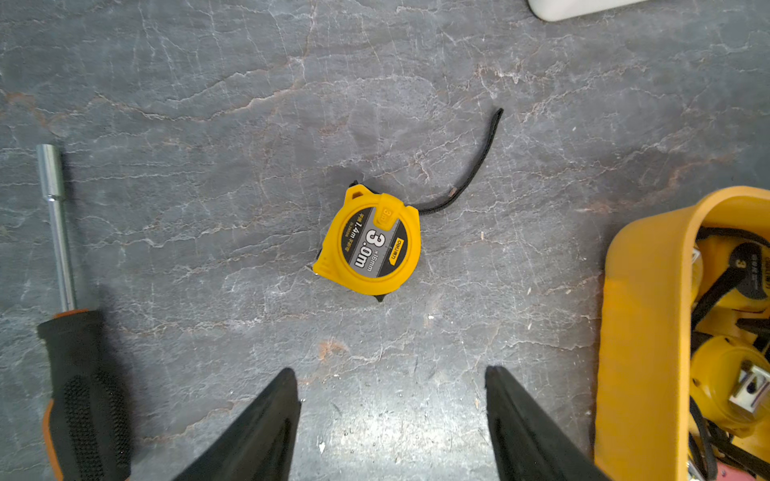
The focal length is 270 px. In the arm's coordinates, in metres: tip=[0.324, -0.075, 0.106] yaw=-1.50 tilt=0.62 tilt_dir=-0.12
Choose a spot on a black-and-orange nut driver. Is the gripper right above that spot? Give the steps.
Black-and-orange nut driver: at (80, 374)
Going straight down, the gripper lands at: (370, 330)
Offset right in the image ≈ -0.159 m
Offset up in the image ≈ -0.014 m
Image right, in the arm's axes = (cos(yaw), sin(yaw)) = (cos(-1.50), sin(-1.50)) = (0.071, -0.997)
Image up, in the arm's axes = (-sin(yaw), cos(yaw)) = (0.997, 0.071)
Move = offset right · image right + offset up · image up = -0.159 · (0.071, -0.997) + (-0.014) · (0.997, 0.071) = (-0.025, 0.158) m
New position = tip + move = (0.324, -0.075) + (-0.025, 0.158) = (0.299, 0.083) m
Length of the move = √((-0.025)² + 0.158²) = 0.160 m
Lined up (within 0.02 m)? 0.160 ≥ 0.02, so no
